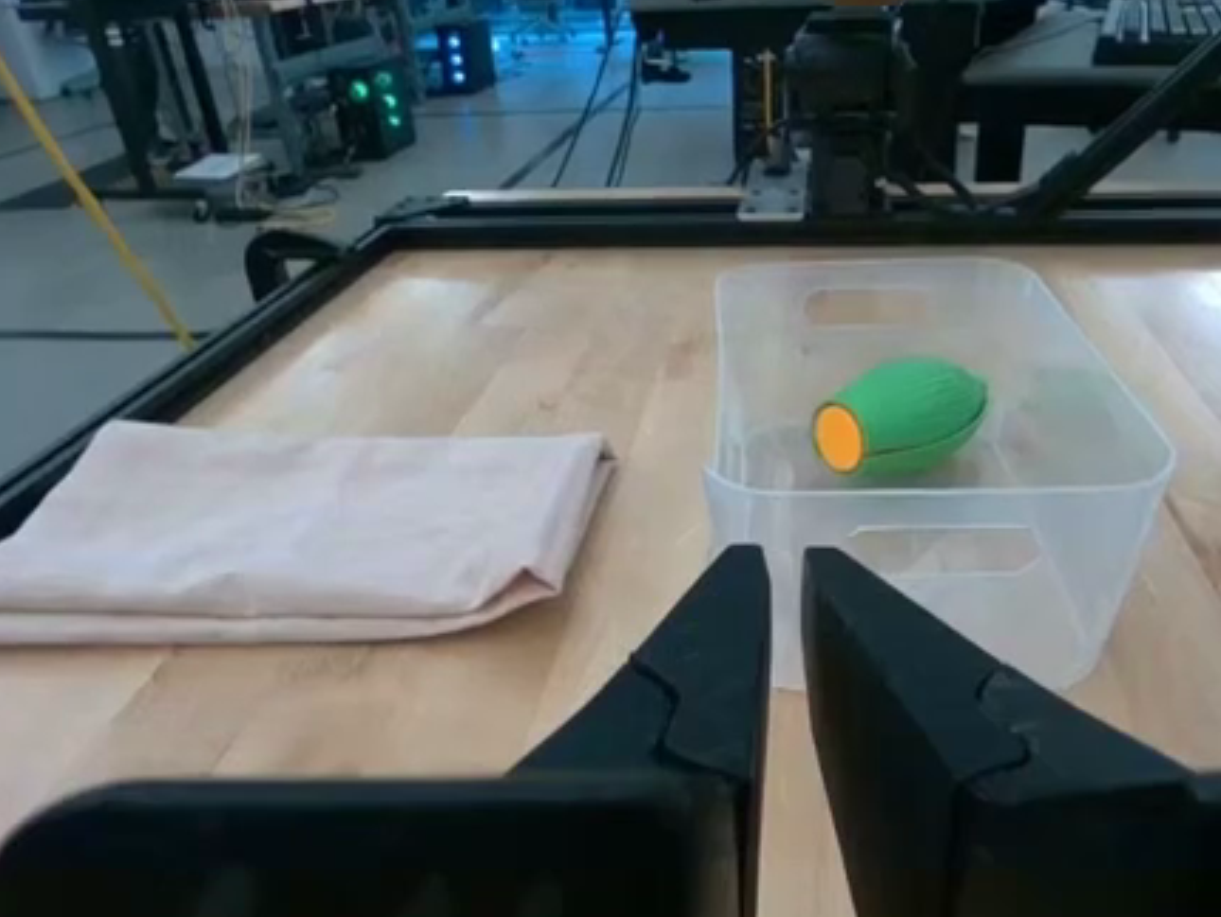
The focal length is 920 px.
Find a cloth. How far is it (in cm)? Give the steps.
Position in the image: (208, 537)
Endpoints: (15, 533), (580, 533)
Span in pixels = 580 - 15 = 565 px
Actual span ≈ 22.2 cm
Depth = focal length * actual span / span in pixels = 920 * 22.2 / 565 = 36.1 cm
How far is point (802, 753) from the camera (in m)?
0.28
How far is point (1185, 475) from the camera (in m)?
0.40
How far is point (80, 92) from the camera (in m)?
5.00
